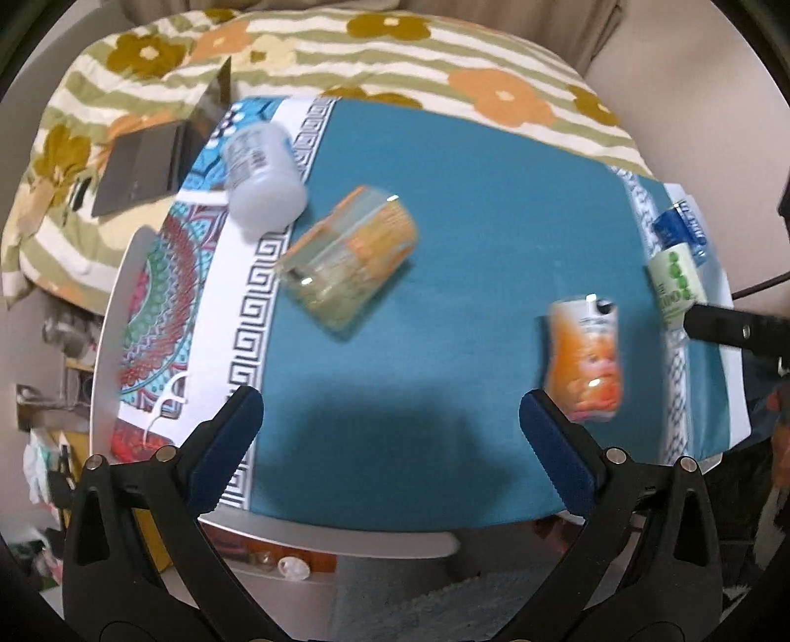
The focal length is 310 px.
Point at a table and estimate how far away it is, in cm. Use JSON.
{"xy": [346, 536], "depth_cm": 15.4}
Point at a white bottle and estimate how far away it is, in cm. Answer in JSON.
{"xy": [262, 173], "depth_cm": 17.6}
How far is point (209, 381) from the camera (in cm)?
18.7
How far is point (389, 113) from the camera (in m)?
0.29
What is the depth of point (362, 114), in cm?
28.3
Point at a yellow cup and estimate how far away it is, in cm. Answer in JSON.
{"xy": [348, 262], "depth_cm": 16.8}
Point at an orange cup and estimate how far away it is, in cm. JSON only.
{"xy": [585, 368], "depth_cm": 16.8}
